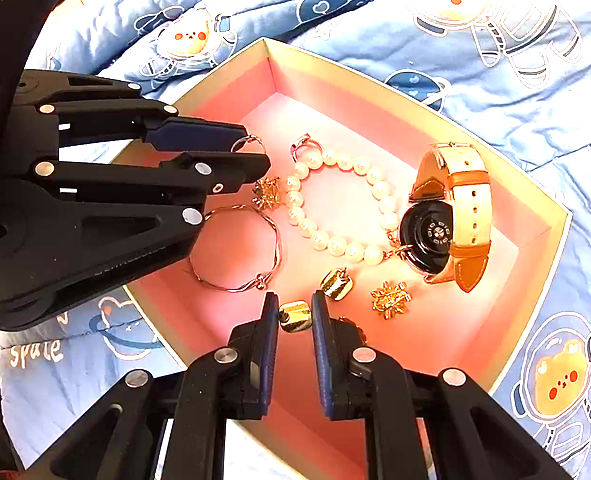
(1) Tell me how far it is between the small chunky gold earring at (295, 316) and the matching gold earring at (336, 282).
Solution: 3.2 centimeters
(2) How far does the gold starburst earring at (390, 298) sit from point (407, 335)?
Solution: 2.0 centimeters
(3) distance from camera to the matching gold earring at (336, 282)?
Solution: 14.1 centimeters
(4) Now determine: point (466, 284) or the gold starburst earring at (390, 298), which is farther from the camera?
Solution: the gold starburst earring at (390, 298)
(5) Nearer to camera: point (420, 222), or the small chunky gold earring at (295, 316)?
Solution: the small chunky gold earring at (295, 316)
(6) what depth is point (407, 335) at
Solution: 12.9 centimeters
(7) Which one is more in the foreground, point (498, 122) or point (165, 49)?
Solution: point (498, 122)
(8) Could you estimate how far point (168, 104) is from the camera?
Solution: 12.6 centimeters
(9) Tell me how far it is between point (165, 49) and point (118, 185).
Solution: 17.4 centimeters
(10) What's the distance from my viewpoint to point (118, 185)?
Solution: 7.9 centimeters
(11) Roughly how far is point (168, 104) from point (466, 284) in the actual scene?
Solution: 15.9 centimeters
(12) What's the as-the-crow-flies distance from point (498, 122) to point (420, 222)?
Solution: 9.7 centimeters
